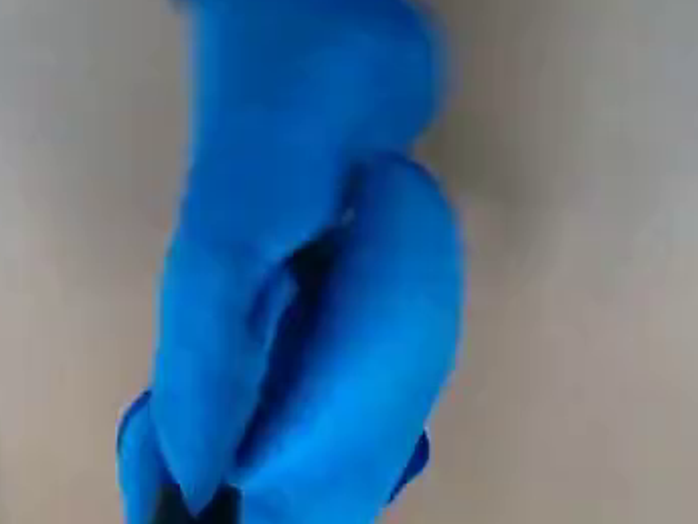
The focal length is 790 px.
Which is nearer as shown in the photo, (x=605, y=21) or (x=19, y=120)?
(x=605, y=21)

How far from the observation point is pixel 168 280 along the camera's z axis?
0.498 ft

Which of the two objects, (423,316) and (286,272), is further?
(423,316)

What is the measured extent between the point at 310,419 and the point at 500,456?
0.265m

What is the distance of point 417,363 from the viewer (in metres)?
0.193

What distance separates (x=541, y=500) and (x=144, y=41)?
30.4 cm

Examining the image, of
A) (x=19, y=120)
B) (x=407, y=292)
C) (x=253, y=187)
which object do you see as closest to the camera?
(x=253, y=187)

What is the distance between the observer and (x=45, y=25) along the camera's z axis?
323mm

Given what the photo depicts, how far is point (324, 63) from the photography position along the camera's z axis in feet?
0.661

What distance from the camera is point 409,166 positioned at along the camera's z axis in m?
0.210

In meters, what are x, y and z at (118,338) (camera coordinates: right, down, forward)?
(-0.119, 0.040, 0.392)

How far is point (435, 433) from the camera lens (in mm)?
410

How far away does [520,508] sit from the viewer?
42.9cm

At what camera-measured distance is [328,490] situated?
179 mm

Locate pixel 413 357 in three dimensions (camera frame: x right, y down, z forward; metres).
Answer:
(0.015, 0.023, 0.192)

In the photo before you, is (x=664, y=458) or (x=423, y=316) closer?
(x=423, y=316)

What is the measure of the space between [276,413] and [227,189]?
49 mm

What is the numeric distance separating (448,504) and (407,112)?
0.866 ft

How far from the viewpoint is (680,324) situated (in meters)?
0.376

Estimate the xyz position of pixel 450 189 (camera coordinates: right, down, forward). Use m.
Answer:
(0.043, -0.032, 0.351)

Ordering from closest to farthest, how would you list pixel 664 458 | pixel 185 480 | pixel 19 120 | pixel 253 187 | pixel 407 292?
pixel 185 480 → pixel 253 187 → pixel 407 292 → pixel 19 120 → pixel 664 458

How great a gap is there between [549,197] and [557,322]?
0.063 meters

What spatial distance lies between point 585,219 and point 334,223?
198 millimetres
